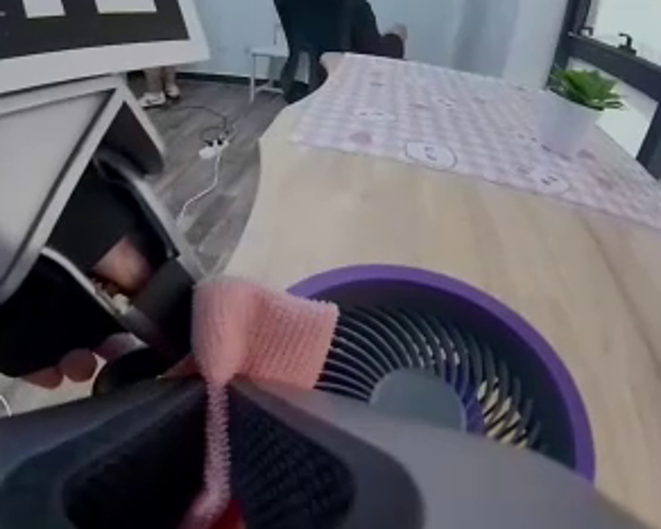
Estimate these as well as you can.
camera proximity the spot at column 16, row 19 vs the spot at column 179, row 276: The spot at column 16, row 19
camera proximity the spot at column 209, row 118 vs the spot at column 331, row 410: The spot at column 331, row 410
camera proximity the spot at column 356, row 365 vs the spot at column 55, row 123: The spot at column 55, row 123
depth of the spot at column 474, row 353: 17.4cm
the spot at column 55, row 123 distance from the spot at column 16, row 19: 2.9cm
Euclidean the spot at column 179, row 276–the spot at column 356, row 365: 9.1cm
